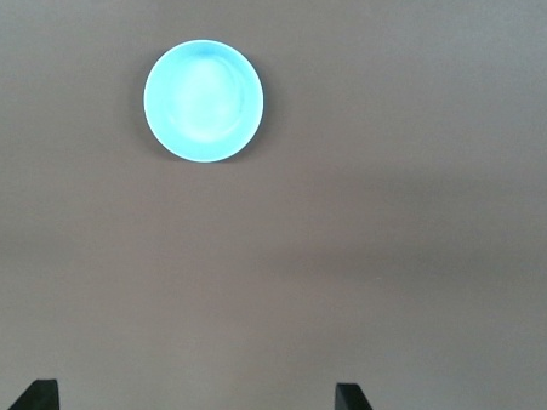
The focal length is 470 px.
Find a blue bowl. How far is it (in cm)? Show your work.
Location: (203, 100)
Edge pixels: (203, 40), (203, 161)
Apparent span = 161 - 40 = 121 px
Physical span ~ 12.2 cm
Depth = focal length * physical span / apparent span = 470 * 12.2 / 121 = 47.4 cm
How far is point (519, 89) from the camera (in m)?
0.509
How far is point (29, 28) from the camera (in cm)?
48.3
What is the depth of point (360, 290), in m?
0.588
